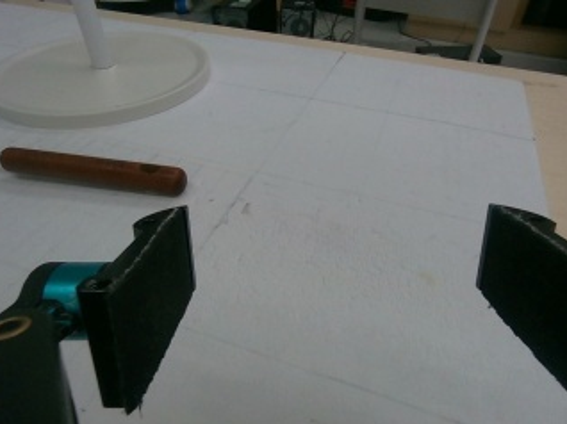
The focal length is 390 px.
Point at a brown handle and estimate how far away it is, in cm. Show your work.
Location: (145, 177)
Edge pixels: (0, 160), (185, 182)
Size in the image = sqrt((185 - 0)**2 + (182 - 160)**2) = 186 px
True size ~ 13.0 cm
Distance from the camera = focal length * true size / size in the image = 390 * 13.0 / 186 = 27.3 cm
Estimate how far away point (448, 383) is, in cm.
16.7
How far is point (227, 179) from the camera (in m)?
0.271
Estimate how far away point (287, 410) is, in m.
0.158
